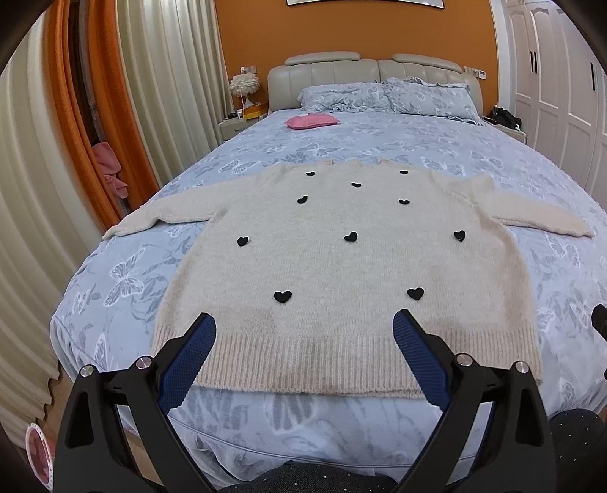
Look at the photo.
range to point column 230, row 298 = 0.272 meters
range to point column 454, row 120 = 1.087 meters
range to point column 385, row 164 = 0.532 meters
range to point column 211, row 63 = 1.509 meters
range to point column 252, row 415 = 0.165 meters
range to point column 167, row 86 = 1.126 meters
